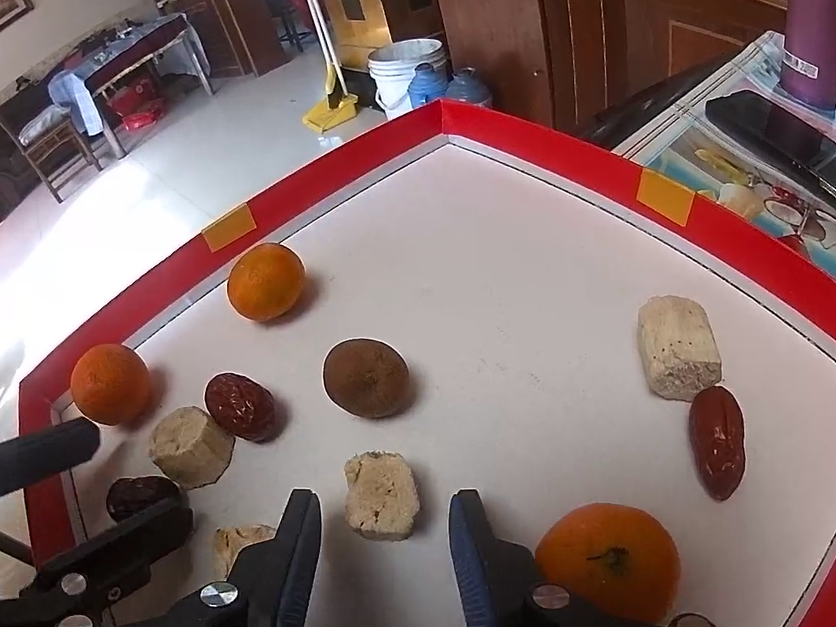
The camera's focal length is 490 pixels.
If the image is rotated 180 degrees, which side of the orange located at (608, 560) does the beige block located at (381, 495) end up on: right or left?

right

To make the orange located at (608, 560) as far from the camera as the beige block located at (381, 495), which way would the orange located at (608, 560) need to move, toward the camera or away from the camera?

away from the camera

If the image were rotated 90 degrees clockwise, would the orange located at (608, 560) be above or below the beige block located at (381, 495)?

below

